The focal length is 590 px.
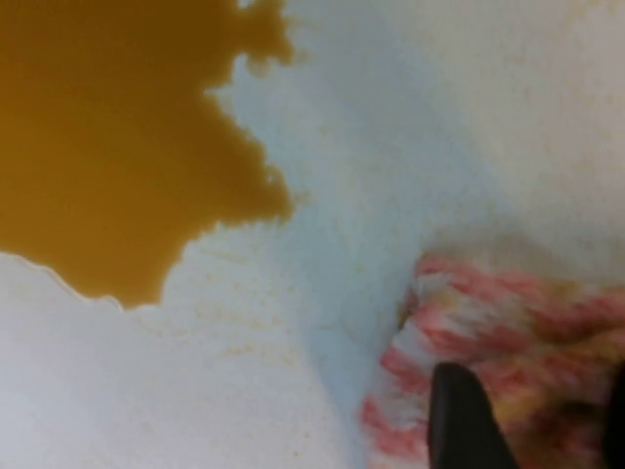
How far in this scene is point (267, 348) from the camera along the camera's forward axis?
0.505 feet

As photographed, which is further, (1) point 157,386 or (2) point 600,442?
(1) point 157,386

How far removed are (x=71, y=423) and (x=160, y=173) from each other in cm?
7.4

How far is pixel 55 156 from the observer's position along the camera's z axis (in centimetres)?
15.0

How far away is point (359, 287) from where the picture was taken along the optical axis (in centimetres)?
14.9

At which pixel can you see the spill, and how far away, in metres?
[108,147], 0.149 metres

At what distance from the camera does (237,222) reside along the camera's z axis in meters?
0.149

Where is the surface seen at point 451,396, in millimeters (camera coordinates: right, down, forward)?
(24, 25, 96)

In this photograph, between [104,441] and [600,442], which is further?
[104,441]

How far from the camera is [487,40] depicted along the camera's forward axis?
13.7 centimetres

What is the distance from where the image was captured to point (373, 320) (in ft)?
0.492

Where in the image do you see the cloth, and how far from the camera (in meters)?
[508, 313], 0.133 meters

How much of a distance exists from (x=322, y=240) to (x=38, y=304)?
0.078 m

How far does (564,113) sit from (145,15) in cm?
10.2

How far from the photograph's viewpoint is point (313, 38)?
140 mm

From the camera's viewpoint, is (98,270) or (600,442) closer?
(600,442)

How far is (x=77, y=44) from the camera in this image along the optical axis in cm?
14.5

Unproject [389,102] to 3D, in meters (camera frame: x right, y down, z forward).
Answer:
(0.020, -0.033, 0.141)
